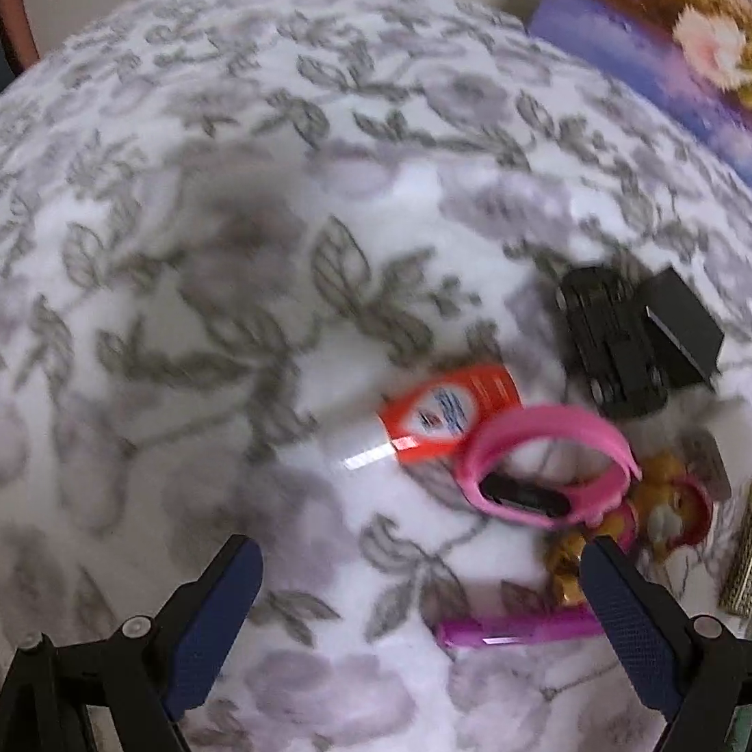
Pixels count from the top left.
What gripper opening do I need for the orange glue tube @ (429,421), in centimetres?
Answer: 2.6 centimetres.
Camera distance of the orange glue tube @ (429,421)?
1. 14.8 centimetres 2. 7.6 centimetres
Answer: 1
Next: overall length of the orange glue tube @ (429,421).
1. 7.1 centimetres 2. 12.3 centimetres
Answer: 1
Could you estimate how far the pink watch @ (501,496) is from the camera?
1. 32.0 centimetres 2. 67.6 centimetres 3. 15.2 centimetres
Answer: 3
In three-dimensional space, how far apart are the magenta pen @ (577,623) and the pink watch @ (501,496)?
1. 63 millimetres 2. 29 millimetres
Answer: 1
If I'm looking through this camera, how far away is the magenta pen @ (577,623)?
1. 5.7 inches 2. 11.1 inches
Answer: 1
